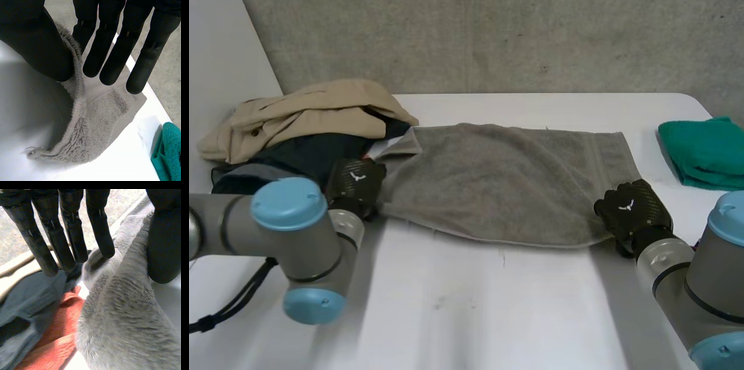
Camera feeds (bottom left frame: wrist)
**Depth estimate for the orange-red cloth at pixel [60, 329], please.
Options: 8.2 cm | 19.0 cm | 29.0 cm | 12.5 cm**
19.0 cm

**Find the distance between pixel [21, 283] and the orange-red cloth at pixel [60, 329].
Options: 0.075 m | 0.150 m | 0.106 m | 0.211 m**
0.106 m

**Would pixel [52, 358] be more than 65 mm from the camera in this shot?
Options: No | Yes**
Yes

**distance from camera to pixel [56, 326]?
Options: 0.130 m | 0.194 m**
0.194 m

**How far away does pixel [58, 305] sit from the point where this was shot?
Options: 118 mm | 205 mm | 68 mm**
205 mm

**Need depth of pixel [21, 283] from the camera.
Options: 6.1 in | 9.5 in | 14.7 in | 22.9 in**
9.5 in

